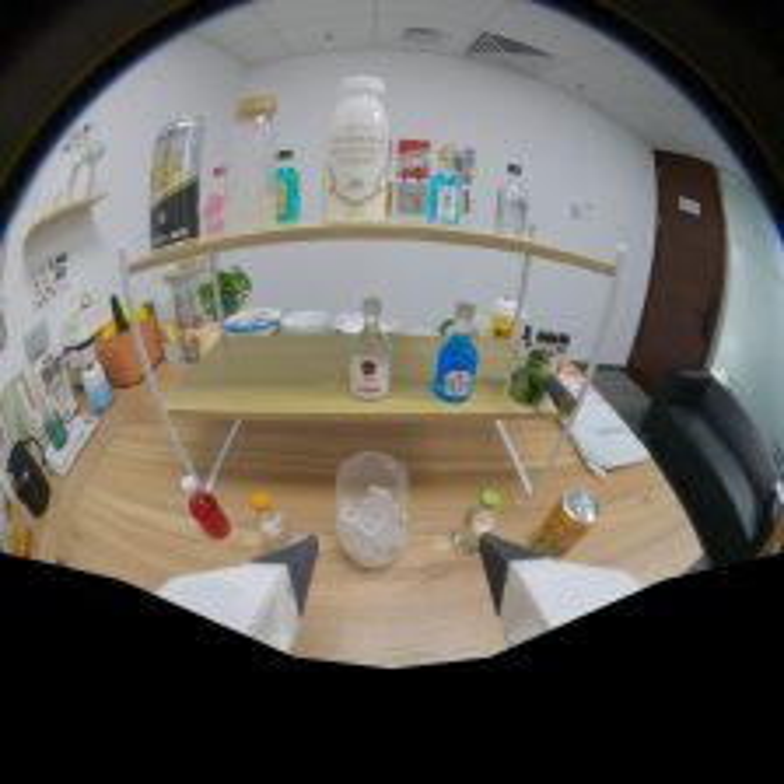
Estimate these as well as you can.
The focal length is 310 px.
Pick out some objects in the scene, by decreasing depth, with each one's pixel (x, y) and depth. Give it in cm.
glass jar: [372, 491]; 31.1 cm
blue liquor bottle: [456, 362]; 28.5 cm
clear liquor bottle: [512, 201]; 28.5 cm
red liquid bottle: [204, 505]; 28.2 cm
small bottle green cap: [491, 498]; 28.2 cm
clear liquor bottle: [372, 351]; 27.6 cm
blue liquor bottle: [446, 187]; 27.5 cm
yellow beverage can: [572, 516]; 26.0 cm

